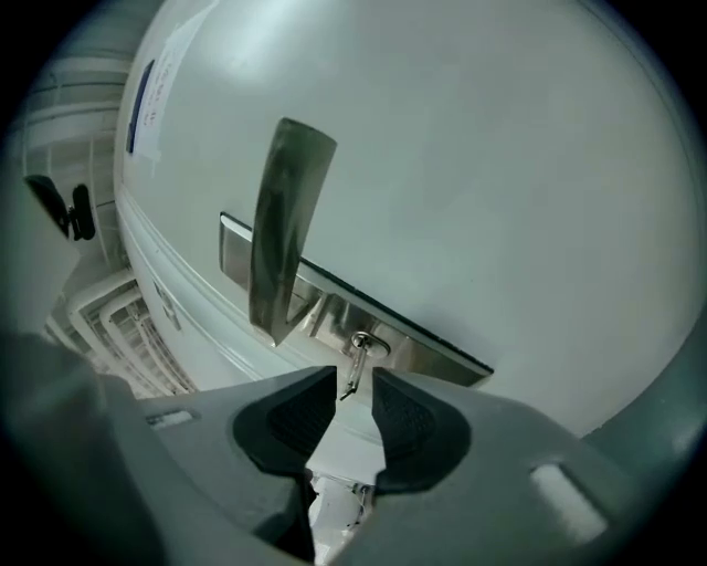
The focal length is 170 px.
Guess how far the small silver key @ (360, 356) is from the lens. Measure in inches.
roughly 5.8 inches
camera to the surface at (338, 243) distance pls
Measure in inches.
roughly 4.6 inches
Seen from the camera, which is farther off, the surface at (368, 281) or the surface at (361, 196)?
the surface at (368, 281)
